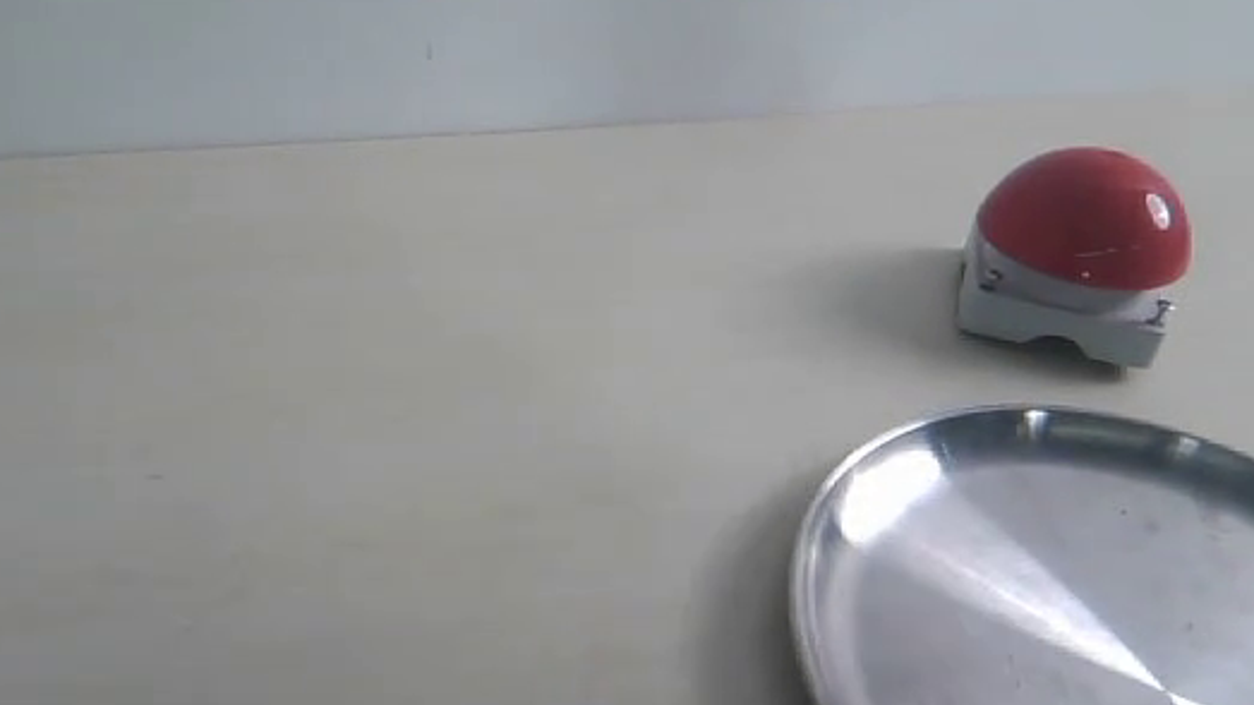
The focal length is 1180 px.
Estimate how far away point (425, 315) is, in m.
0.500
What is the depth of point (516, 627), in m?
0.381
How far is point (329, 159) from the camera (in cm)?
58.5
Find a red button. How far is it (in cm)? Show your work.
Position in the image: (1082, 219)
Edge pixels: (1058, 340), (1100, 148)
Size in the image = √((1100 - 1058)² + (340 - 148)²) = 197 px
Physical size ≈ 8.7 cm
Distance = focal length × physical size / size in the image = 1180 × 8.7 / 197 = 52.1 cm
